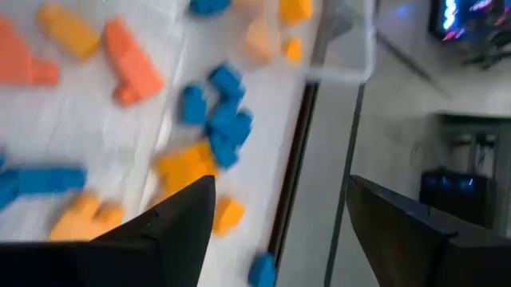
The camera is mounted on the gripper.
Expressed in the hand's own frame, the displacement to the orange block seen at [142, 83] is 0.152 m to the left, 0.012 m up and 0.233 m forward.
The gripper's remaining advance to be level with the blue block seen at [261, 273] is 0.227 m.
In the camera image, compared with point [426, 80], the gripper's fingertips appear lower.
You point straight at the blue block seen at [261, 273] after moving 0.001 m to the left and 0.296 m down.
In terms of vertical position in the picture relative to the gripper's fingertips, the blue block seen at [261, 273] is further down.
